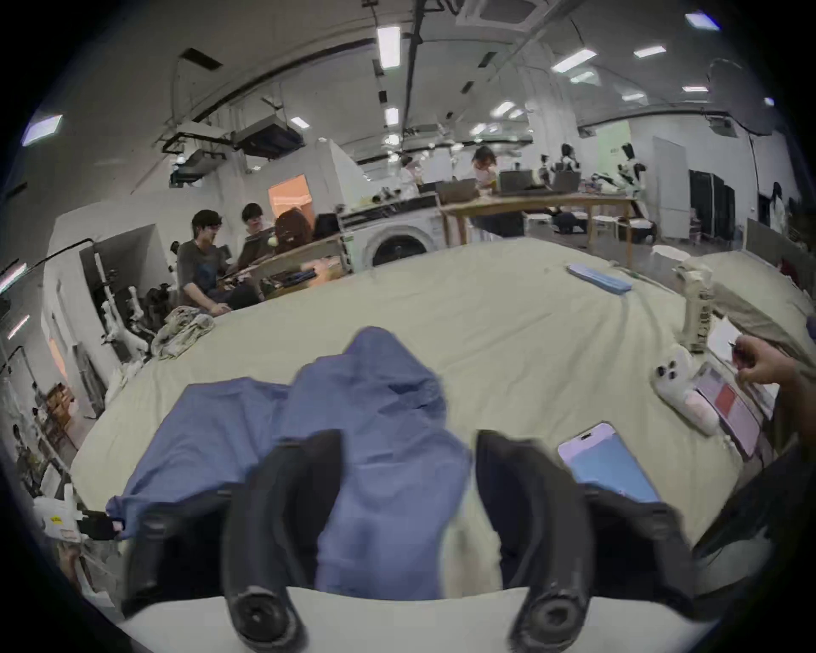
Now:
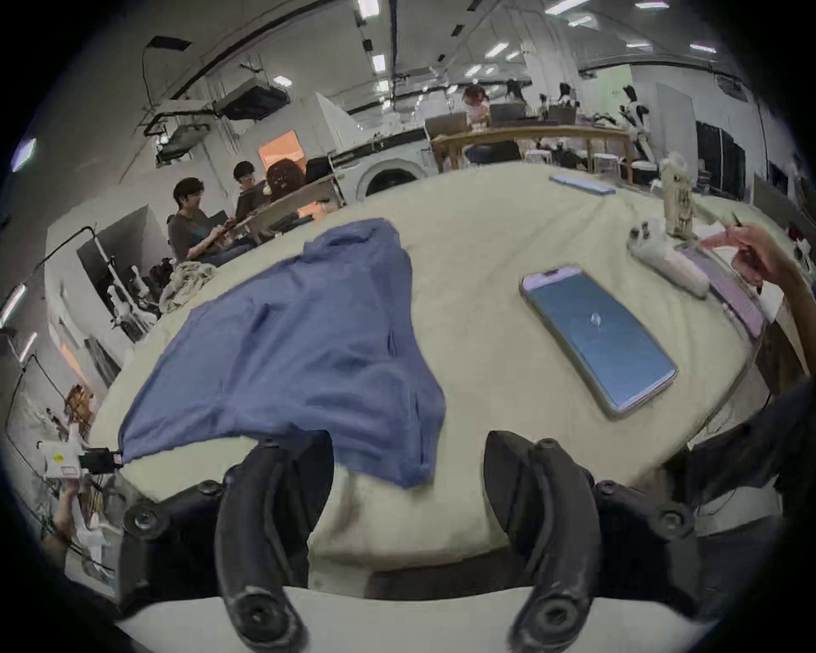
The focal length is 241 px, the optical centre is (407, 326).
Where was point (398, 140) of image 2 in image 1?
[409, 206]
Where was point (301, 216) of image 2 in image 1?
[303, 269]
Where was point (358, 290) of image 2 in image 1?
[391, 443]
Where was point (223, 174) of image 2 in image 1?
[231, 209]
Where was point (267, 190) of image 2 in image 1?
[273, 241]
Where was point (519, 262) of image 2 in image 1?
[554, 415]
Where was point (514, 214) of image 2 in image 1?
[541, 334]
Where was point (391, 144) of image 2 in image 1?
[402, 210]
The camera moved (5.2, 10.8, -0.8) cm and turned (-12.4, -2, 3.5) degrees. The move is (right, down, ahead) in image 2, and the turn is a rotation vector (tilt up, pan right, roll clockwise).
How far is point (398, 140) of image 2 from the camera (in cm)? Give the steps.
Same point in image 1: (409, 206)
Lens distortion: too large to triangulate
Depth ≈ 109.6 cm
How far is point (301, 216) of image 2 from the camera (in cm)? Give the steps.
Same point in image 1: (303, 269)
Lens distortion: too large to triangulate
Depth ≈ 196.7 cm
